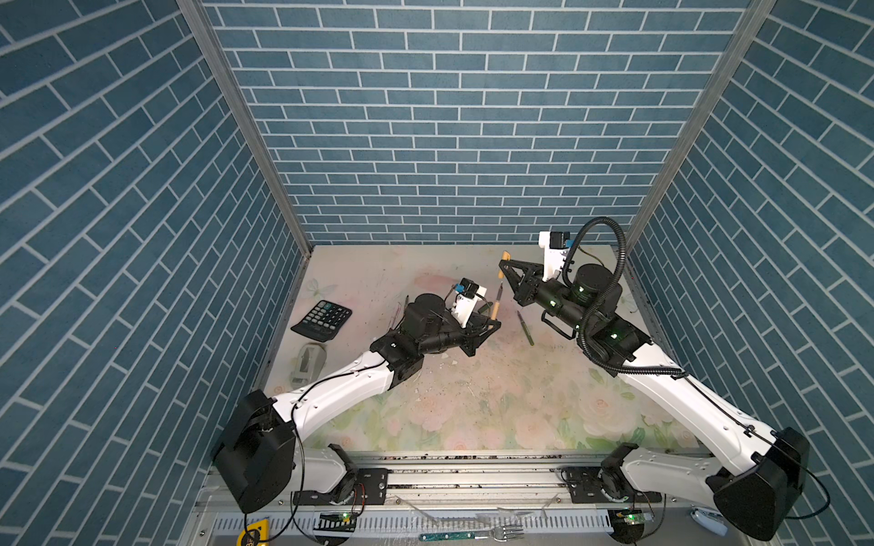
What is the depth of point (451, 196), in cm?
109.6
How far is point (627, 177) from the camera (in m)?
1.05
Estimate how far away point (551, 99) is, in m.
0.87
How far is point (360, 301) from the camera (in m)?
1.08
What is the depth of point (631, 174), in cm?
104.3
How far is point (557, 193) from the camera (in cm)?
109.8
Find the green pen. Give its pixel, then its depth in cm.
(530, 338), 99.4 cm
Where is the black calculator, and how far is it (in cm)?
(321, 323), 100.6 cm
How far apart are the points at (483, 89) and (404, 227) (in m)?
0.53
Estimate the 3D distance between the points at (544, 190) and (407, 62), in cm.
54.1
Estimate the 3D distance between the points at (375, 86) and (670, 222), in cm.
93.8
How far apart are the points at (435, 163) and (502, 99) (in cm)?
25.7
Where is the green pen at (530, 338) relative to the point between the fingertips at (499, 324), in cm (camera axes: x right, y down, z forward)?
12.6, 7.6, 25.6
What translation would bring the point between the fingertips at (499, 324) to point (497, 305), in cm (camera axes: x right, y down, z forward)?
-0.6, -4.4, -2.3
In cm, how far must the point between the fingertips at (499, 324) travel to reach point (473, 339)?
10.3
